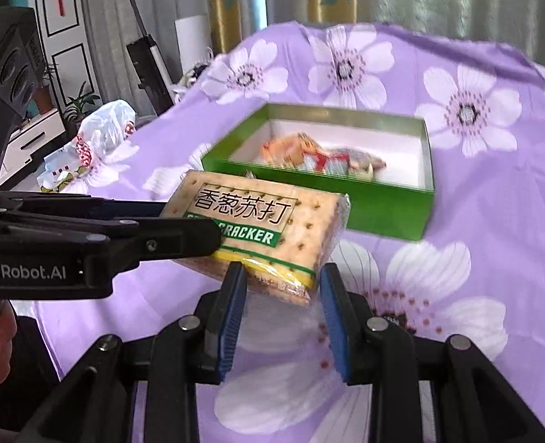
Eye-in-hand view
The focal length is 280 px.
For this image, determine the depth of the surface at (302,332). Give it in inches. ~8.8 inches
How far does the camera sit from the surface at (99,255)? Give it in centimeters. ~7.1 centimeters
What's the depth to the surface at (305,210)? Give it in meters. ~0.135 meters
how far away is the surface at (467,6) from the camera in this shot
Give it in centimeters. ~54.1 centimeters
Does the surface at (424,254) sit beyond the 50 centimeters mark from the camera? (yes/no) no
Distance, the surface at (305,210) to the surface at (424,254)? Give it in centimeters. ~20.1 centimeters
